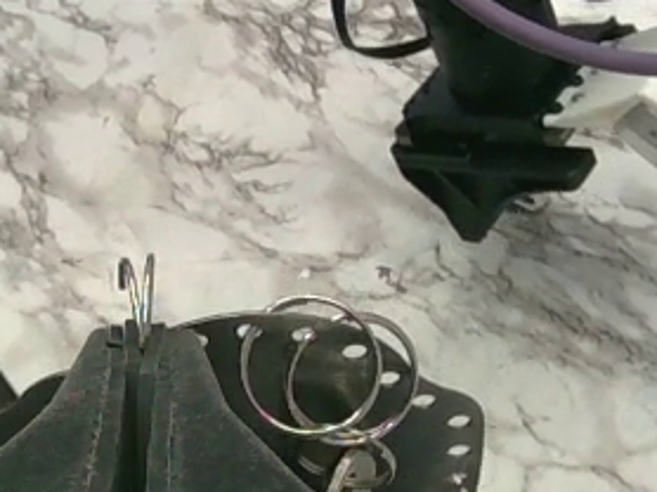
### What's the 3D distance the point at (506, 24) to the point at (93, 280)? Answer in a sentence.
A straight line from the point at (506, 24) to the point at (93, 280) would be 315 mm long.

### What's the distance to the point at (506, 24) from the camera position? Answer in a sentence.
From where the picture was taken, the point at (506, 24) is about 368 mm away.

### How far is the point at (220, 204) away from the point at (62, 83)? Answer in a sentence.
The straight-line distance between the point at (220, 204) and the point at (62, 83) is 203 mm.

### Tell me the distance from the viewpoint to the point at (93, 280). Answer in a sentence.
Looking through the camera, the point at (93, 280) is about 572 mm away.

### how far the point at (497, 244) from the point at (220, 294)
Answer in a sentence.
The point at (497, 244) and the point at (220, 294) sit about 163 mm from each other.

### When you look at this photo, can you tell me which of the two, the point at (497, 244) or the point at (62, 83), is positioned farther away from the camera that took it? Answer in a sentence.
Checking the point at (497, 244) against the point at (62, 83), the farther from the camera turns out to be the point at (62, 83).

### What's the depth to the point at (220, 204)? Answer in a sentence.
In camera coordinates, the point at (220, 204) has a depth of 603 mm.

